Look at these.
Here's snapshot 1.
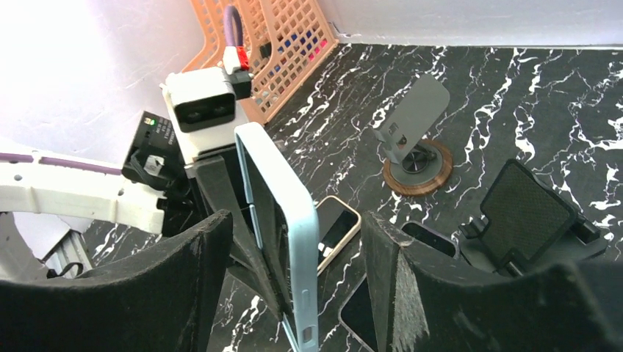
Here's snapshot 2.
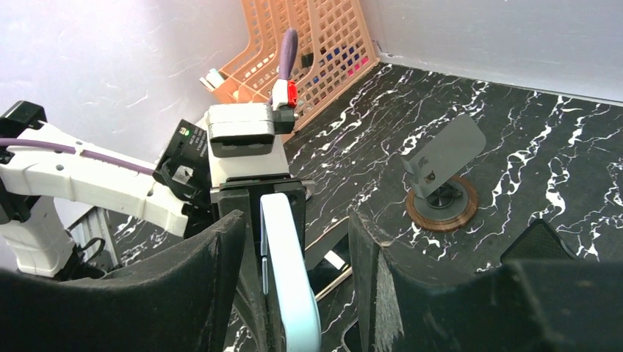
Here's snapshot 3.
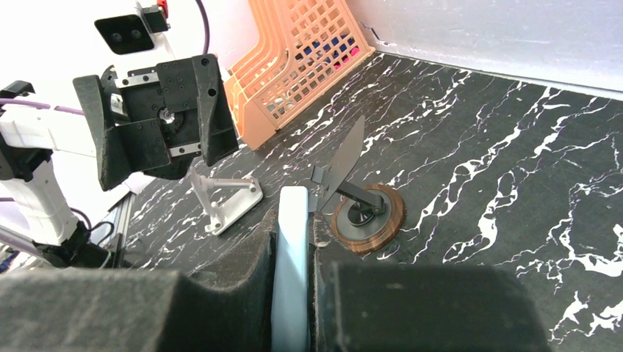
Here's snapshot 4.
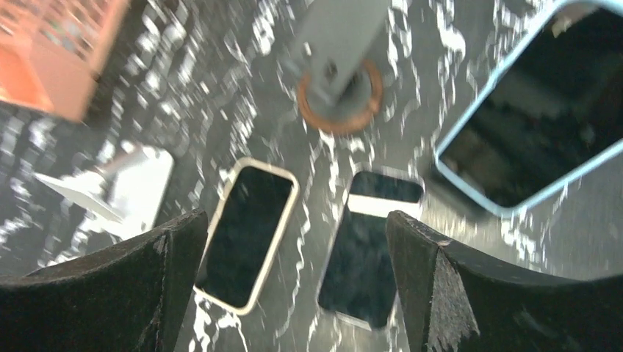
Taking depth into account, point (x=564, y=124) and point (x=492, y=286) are 0.166 m apart.
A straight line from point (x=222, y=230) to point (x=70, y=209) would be 0.225 m long.
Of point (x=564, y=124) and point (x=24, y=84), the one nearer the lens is point (x=564, y=124).
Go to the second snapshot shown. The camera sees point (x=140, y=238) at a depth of 0.688 m.
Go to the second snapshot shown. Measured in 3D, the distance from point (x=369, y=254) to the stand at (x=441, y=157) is 0.321 m.
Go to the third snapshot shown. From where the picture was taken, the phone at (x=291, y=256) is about 0.110 m away.
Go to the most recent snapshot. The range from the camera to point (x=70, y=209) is 0.408 m.
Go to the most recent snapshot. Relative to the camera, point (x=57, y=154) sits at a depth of 0.433 m.
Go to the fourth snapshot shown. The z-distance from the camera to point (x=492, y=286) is 0.065 m.
